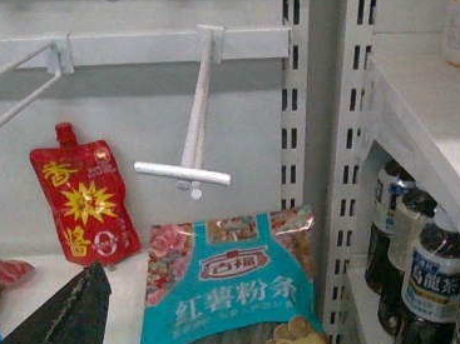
If the camera pans right, will the red spouted sauce pouch drift toward the middle of the frame?
no
Moving the red spouted sauce pouch the least distance sideways to touch a side border, which border, left or right, would it touch?
left
